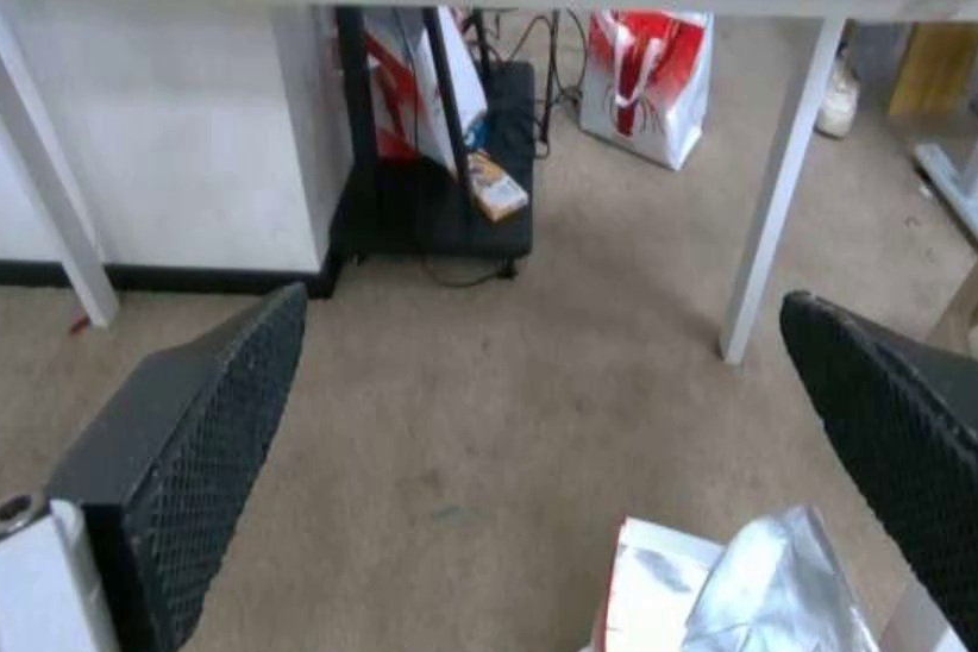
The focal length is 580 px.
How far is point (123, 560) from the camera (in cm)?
6.8
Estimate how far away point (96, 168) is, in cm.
105.2
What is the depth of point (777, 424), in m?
0.998
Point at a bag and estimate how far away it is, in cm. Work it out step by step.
Position in the image: (651, 57)
Endpoints: (583, 80), (707, 93)
Span in pixels = √((707 - 583)² + (93 - 80)²) = 125 px
Real span ≈ 32.6 cm
Depth = focal length × real span / span in pixels = 580 × 32.6 / 125 = 151.3 cm
